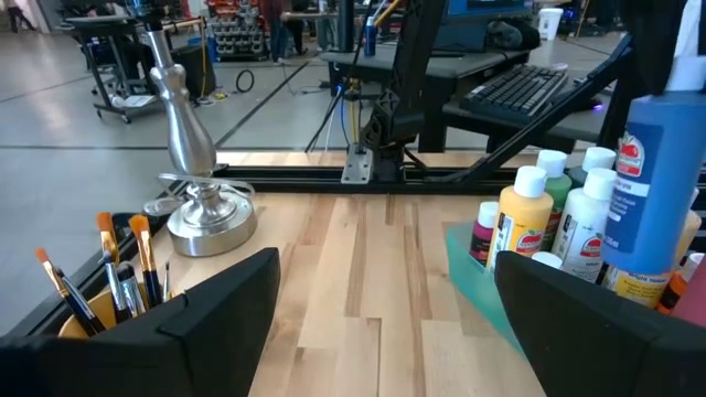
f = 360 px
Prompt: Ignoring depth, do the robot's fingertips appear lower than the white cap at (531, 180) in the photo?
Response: Yes.

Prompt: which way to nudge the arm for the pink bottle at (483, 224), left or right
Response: Hmm, right.

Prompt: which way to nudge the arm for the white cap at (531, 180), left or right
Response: Hmm, right.

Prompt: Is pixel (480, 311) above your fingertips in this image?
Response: No.

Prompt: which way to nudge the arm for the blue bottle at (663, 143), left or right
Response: Hmm, right.

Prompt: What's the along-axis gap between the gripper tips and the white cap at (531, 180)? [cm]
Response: 23.0cm.

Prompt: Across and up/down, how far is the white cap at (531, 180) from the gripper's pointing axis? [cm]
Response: Move the gripper 15.6cm right and 4.1cm down.

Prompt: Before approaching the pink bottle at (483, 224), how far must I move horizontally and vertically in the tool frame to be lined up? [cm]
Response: The gripper should go 13.6cm right and 11.0cm down.

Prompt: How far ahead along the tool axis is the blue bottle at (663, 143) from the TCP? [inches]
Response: Around 6.1in to go.

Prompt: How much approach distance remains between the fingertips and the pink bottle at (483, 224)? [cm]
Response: 28.3cm forward.

